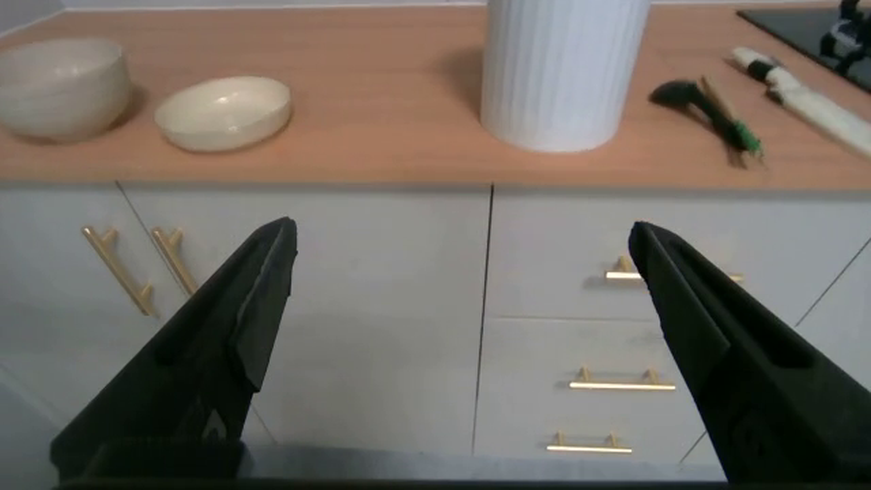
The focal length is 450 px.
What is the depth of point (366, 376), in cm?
77.6
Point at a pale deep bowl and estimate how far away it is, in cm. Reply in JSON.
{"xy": [61, 89], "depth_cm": 43.5}
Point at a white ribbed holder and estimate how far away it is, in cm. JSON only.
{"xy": [564, 68], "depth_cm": 38.9}
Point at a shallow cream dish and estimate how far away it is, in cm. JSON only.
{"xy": [223, 112], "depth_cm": 49.2}
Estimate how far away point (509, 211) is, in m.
0.48
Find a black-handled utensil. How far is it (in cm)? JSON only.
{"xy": [705, 112], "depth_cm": 45.6}
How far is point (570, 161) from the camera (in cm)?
43.4
